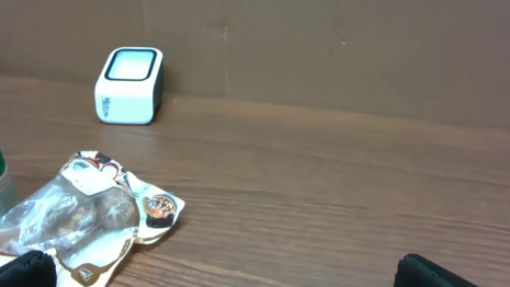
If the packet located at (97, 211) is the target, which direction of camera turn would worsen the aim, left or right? right
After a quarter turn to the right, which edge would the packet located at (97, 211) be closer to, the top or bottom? top
